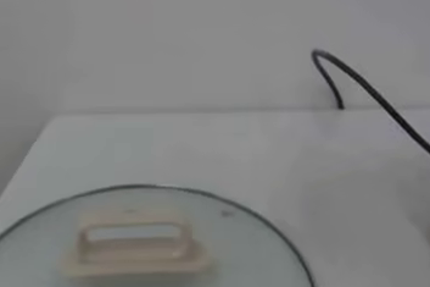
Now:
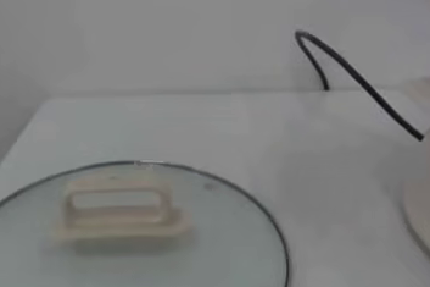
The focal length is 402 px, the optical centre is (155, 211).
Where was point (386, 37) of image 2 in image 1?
[404, 56]
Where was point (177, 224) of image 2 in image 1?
[198, 259]
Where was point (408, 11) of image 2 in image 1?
[427, 31]
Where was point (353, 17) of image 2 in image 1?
[371, 36]
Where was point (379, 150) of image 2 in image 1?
[402, 175]
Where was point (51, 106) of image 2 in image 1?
[60, 125]
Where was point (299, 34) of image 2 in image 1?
[316, 53]
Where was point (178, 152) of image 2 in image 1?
[192, 175]
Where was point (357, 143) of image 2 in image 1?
[378, 167]
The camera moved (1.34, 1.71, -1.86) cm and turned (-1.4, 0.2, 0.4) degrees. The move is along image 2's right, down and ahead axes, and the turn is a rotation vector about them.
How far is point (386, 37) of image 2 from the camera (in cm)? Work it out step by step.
Match in image 1: (404, 56)
Lens distortion: small
Corrected for the turn = (404, 56) rotated by (1.4, -0.2, -0.4) degrees = (403, 43)
Shift in x = 403 − 386 = 17 px
Pixels from centre = 403 − 155 = 248 px
Depth = (focal length × move right − pixels from centre × move ahead) ÷ shift = (402 × 1.34 − 248 × (-1.86)) ÷ 17 = (538.68 − (-461.28)) ÷ 17 = 999.96 ÷ 17 = 58.8 cm
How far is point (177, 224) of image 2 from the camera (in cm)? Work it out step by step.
Match in image 1: (198, 259)
Lens distortion: small
Corrected for the turn = (198, 259) rotated by (1.4, -0.2, -0.4) degrees = (197, 249)
Shift in y = 249 − 224 = 25 px
Pixels from centre = 249 − 211 = 38 px
Depth = (focal length × move down − pixels from centre × move ahead) ÷ shift = (402 × 1.71 − 38 × (-1.86)) ÷ 25 = (687.42 − (-70.68)) ÷ 25 = 758.1 ÷ 25 = 30.3 cm
